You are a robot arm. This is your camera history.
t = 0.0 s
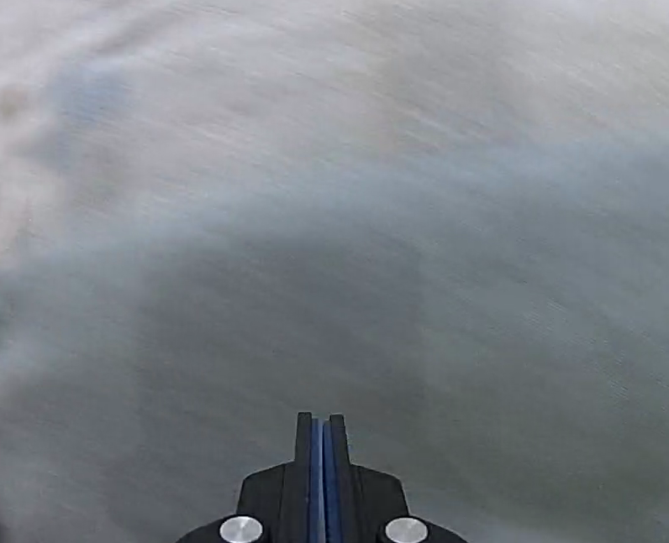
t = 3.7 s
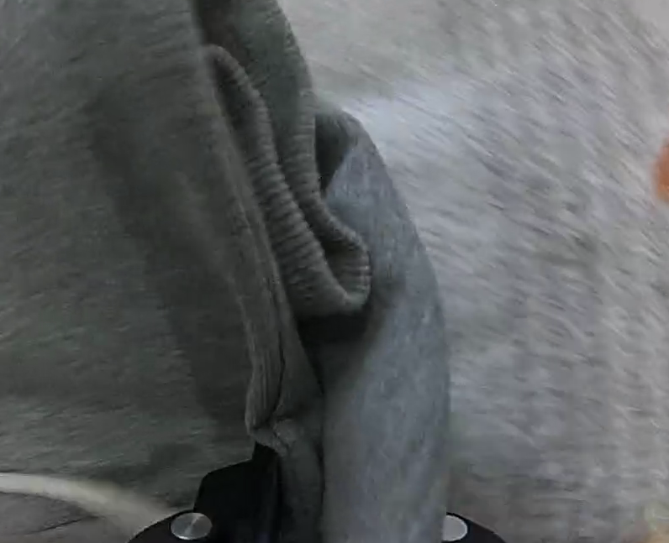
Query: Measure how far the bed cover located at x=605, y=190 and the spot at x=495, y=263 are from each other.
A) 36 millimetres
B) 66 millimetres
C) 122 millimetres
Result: A
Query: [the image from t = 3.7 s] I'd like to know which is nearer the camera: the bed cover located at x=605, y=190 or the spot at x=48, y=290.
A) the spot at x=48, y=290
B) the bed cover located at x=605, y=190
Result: A
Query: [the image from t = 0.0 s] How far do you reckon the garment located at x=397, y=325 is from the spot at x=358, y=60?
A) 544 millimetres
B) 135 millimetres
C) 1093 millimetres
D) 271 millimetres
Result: B
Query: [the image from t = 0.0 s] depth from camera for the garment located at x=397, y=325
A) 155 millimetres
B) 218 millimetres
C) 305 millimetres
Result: B
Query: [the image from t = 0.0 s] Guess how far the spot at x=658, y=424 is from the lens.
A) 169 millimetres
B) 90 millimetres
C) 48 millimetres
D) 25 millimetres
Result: A
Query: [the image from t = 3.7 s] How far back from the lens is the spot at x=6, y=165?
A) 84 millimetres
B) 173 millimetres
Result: A
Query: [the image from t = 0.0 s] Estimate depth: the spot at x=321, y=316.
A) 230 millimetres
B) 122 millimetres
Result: A
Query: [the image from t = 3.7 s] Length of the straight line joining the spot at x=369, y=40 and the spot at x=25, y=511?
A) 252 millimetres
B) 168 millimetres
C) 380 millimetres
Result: B
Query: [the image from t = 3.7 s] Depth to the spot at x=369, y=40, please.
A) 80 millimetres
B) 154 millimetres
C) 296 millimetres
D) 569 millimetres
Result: B
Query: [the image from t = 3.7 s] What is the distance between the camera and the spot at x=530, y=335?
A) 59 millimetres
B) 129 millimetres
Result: B
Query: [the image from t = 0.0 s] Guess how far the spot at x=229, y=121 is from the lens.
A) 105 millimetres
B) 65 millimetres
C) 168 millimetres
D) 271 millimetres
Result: D
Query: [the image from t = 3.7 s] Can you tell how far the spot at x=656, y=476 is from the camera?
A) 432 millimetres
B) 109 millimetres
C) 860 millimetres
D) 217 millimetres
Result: B
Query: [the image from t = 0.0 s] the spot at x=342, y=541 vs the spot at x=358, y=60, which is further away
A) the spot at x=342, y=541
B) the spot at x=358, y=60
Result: B
